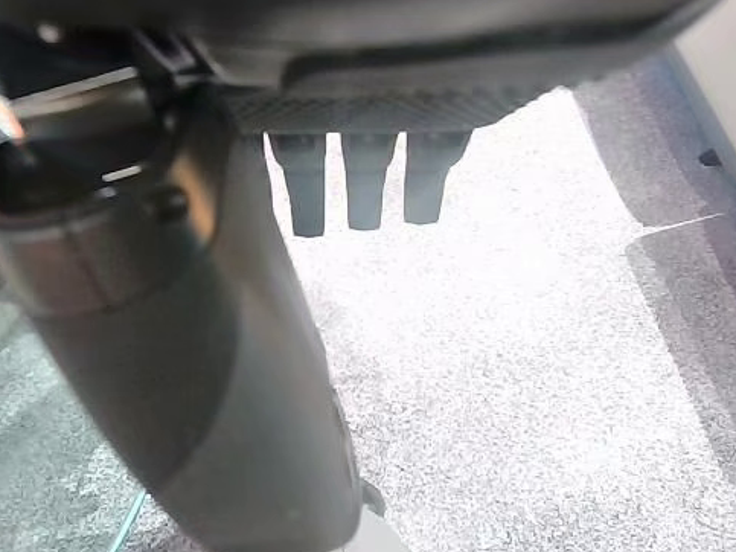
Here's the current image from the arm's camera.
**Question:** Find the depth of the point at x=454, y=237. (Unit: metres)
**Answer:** Around 0.626 metres

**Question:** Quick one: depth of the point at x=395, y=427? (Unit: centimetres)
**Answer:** Around 55.2 centimetres

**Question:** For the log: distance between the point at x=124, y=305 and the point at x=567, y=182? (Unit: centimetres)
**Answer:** Around 70.0 centimetres

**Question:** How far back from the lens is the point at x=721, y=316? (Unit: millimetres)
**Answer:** Around 629 millimetres

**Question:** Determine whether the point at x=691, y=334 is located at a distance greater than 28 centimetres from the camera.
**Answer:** Yes

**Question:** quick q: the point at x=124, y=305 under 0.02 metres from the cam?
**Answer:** No

